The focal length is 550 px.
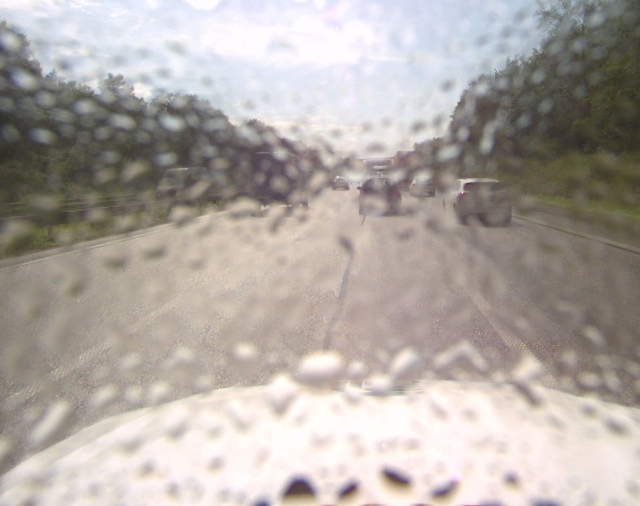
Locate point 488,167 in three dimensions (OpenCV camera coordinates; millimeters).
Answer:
(21420, -10620, 67253)

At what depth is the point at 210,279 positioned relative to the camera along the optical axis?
8.48 metres

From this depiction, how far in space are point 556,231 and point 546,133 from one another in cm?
4096

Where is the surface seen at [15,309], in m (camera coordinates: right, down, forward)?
(-3.54, 0.61, 6.98)

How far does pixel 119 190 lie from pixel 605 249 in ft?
216

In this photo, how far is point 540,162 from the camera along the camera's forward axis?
43.5 meters

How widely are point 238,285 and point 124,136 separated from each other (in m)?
75.1

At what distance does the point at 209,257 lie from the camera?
424 inches

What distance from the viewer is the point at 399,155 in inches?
2191

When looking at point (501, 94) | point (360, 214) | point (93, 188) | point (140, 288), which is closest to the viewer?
point (140, 288)

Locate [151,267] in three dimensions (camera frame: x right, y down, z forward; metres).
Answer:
(-2.75, 0.20, 9.56)

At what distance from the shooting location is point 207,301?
699cm

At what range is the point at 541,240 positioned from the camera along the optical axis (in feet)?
39.5

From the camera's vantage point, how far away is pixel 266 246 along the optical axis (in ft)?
40.1

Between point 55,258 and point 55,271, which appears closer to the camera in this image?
point 55,271

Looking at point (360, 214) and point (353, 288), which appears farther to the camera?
point (360, 214)

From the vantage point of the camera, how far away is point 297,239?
13.7m

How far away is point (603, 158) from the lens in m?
31.6

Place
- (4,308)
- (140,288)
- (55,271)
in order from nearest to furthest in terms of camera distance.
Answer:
1. (4,308)
2. (140,288)
3. (55,271)

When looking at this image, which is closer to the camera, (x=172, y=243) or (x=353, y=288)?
(x=353, y=288)

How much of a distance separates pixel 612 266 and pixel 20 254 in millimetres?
11304

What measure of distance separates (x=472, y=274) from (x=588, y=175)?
25.5 meters

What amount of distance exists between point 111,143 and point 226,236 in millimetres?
68039
